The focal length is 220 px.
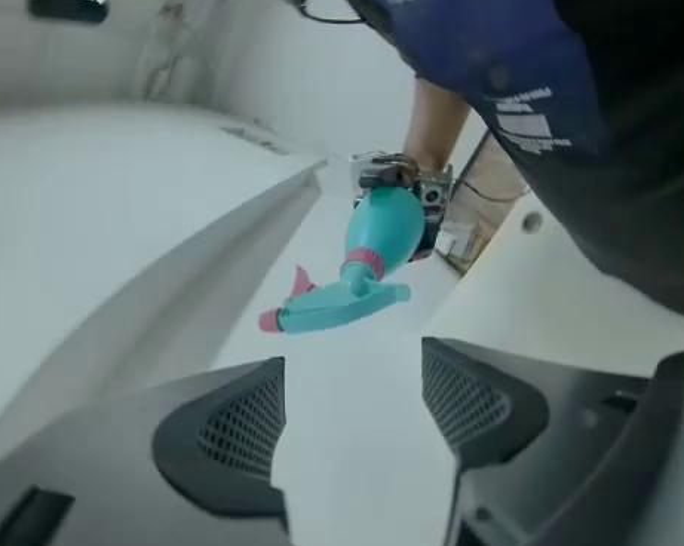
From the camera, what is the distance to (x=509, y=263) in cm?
49.3

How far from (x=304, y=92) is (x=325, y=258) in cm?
195.8

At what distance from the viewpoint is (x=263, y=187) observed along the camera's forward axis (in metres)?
0.81

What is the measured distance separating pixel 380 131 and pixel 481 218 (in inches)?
50.88

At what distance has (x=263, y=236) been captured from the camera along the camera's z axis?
869mm

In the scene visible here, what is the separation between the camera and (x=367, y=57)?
5.040ft

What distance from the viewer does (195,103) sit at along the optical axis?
181.9cm

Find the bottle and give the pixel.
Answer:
(386, 235)

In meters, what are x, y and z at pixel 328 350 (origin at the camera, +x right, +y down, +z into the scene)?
(-0.035, 0.203, 0.581)

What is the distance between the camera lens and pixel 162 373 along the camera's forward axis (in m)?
0.36

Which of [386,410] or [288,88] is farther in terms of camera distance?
[288,88]

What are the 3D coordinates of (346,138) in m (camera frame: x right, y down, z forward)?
(0.036, -1.354, 2.002)

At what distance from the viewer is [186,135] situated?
35.85 inches

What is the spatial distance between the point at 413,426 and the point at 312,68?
267.7 cm

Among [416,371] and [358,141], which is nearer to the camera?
[416,371]

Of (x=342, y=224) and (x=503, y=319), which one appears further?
(x=342, y=224)

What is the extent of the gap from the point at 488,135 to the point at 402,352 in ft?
7.34

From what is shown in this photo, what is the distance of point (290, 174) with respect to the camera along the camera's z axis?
1107 millimetres
